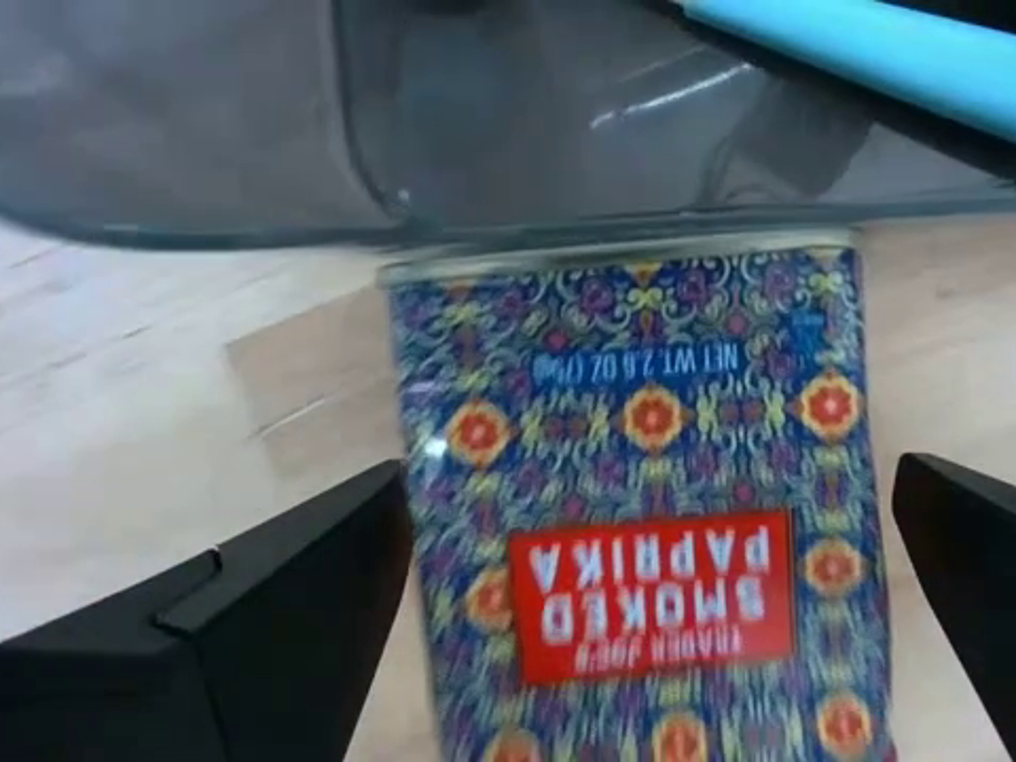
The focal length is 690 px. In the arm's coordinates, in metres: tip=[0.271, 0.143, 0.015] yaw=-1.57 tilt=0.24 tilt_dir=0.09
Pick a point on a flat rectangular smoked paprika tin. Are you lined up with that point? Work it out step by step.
Flat rectangular smoked paprika tin: at (644, 532)
Where the gripper would land: (675, 493)
Gap right in the picture ≈ -0.005 m
Gap up in the picture ≈ -0.002 m
Picture right, in the arm's axes = (cos(yaw), sin(yaw)) = (cos(-1.57), sin(-1.57)) = (0.001, -1.000)
Picture up, in the arm's axes = (-sin(yaw), cos(yaw)) = (1.000, 0.001)
Move = gap right * picture right + gap up * picture up = -0.005 * (0.001, -1.000) + (-0.002) * (1.000, 0.001) = (-0.002, 0.005) m
Goal = tip + move = (0.271, 0.143) + (-0.002, 0.005) = (0.269, 0.148) m
Length of the move = sqrt((-0.002)^2 + 0.005^2) = 0.005 m
Lined up (within 0.02 m)? 0.005 < 0.02, so yes
